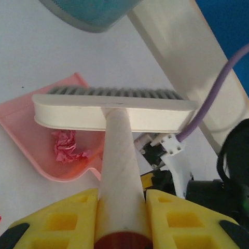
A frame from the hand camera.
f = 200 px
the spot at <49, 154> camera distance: 26.2 centimetres.
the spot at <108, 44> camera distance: 40.8 centimetres.
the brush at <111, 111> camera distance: 17.5 centimetres.
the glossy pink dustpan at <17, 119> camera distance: 24.8 centimetres.
